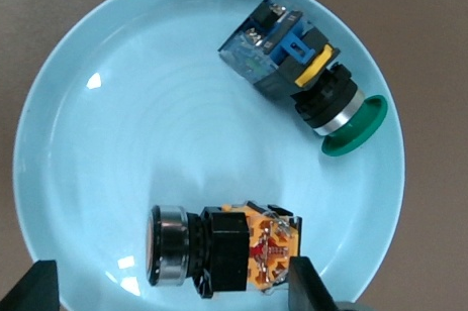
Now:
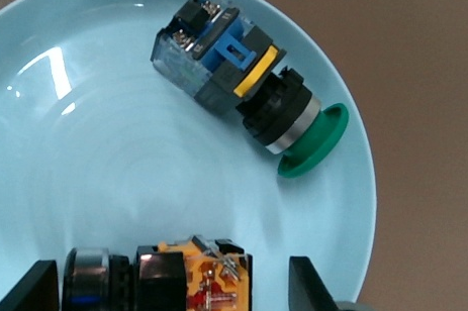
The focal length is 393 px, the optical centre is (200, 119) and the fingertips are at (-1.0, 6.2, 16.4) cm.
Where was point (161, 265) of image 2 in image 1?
[228, 222]
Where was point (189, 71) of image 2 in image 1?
[256, 62]
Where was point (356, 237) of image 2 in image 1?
[384, 210]
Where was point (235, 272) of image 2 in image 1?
[287, 230]
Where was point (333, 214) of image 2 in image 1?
[365, 189]
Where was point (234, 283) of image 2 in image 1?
[285, 239]
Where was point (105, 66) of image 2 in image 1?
[178, 53]
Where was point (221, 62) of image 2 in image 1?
[286, 56]
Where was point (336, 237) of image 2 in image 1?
[367, 209]
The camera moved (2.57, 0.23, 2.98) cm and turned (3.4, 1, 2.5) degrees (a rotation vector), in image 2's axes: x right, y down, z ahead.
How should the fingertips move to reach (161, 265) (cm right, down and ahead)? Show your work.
In image 1: (228, 222)
Lens distortion: small
Corrected for the turn = (228, 222) rotated by (-3.4, -1, -2.5) degrees = (227, 246)
Shift in x = 227 − 161 = 66 px
Pixels from centre = 227 − 200 = 27 px
Depth = (focal length × move right − pixels from centre × move ahead) / shift = (393 × 2.57 − 27 × 2.98) / 66 = (1010.01 − 80.46) / 66 = 929.55 / 66 = 14.1 cm
Right of the camera = (x − centre x) × depth / focal length = (161 − 200) × 14.1 / 393 = -1.4 cm
Down from the camera = (y − centre y) × depth / focal length = (265 − 119) × 14.1 / 393 = 5.2 cm
Offset = (right, down, depth) − fingertips = (-1.4, 5.2, 14.1) − (-1.0, 6.2, 16.4) = (-0.4, -1.0, -2.3) cm
Between the fingers? maybe
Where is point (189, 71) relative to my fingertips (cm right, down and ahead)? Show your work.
In image 1: (256, 62)
Lens distortion: small
Corrected for the turn = (256, 62) rotated by (-3.4, -1, -2.5) degrees = (247, 84)
Shift in x = 247 − 189 = 58 px
Pixels from centre = 247 − 200 = 47 px
Depth = (focal length × move right − pixels from centre × move ahead) / shift = (393 × 2.57 − 47 × 2.98) / 58 = (1010.01 − 140.06) / 58 = 869.95 / 58 = 15.0 cm
Right of the camera = (x − centre x) × depth / focal length = (189 − 200) × 15.0 / 393 = -0.4 cm
Down from the camera = (y − centre y) × depth / focal length = (71 − 119) × 15.0 / 393 = -1.8 cm
Offset = (right, down, depth) − fingertips = (-0.4, -1.8, 15.0) − (-1.0, 6.2, 16.4) = (0.6, -8.0, -1.4) cm
Between the fingers? no
